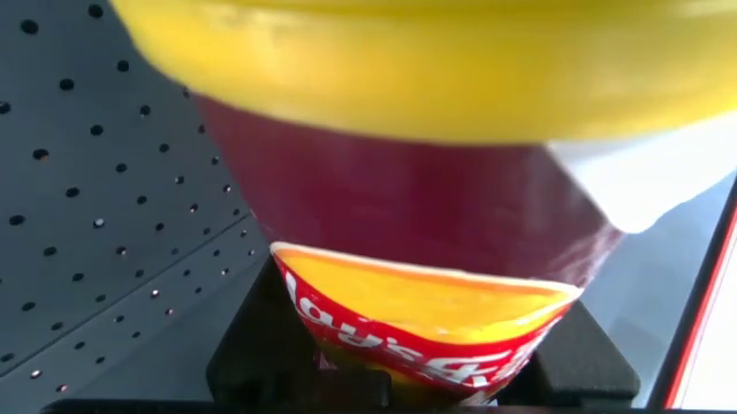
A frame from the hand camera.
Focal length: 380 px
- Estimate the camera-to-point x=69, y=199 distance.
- 19.1 cm
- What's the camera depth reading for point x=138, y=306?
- 25.7 cm
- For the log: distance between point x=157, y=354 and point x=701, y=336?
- 42.0 cm
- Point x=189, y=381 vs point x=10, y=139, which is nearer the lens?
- Point x=10, y=139
